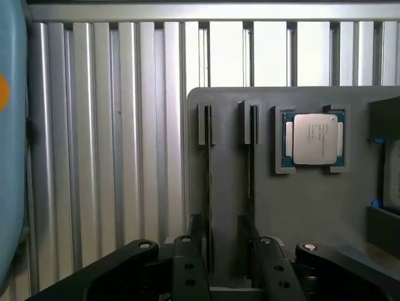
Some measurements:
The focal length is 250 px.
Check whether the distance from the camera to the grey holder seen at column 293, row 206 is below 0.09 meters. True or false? false
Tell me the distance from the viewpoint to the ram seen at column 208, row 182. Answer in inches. 8.5 inches
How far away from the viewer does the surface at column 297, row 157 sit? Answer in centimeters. 20.4 centimeters
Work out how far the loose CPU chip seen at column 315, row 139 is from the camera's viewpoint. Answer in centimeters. 20.3 centimeters
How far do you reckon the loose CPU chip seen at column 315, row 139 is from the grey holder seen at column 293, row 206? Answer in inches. 2.5 inches
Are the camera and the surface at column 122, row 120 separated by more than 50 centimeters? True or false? false
